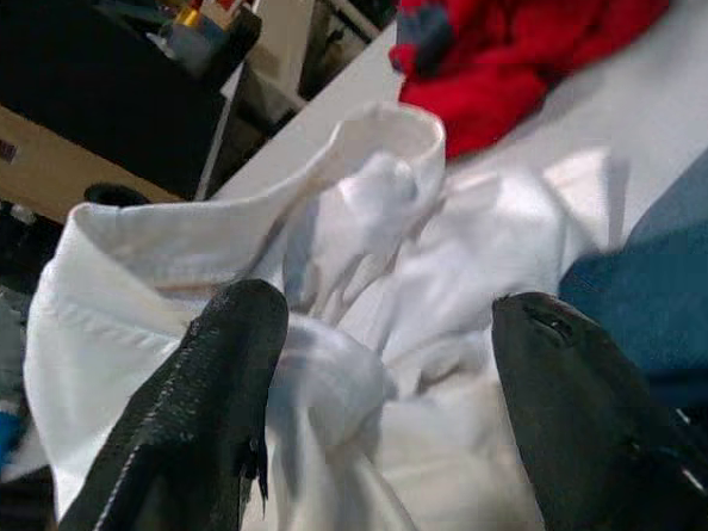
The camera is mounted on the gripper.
Of the two, the spot at (612, 93) and the spot at (391, 199), the one nearest the camera is the spot at (391, 199).
The spot at (364, 111) lies at a distance from the spot at (516, 387) of about 6.2 inches.
The spot at (539, 393) has a depth from the camera of 3.2 inches.
From the lens, the spot at (364, 111) is about 8.5 inches away.
